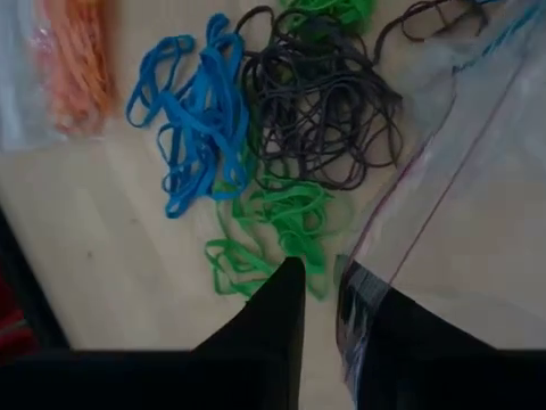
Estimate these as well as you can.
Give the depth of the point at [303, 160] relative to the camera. Approximately 261 mm.
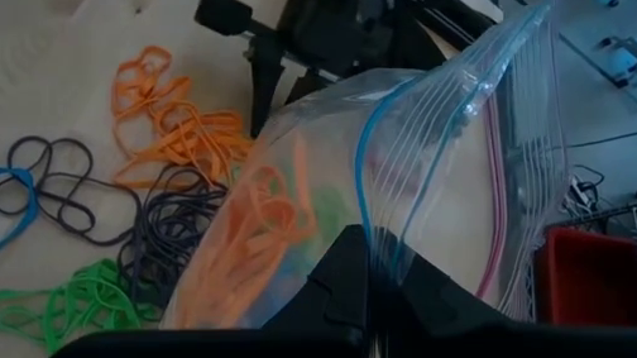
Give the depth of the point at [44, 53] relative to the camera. Approximately 314 mm.
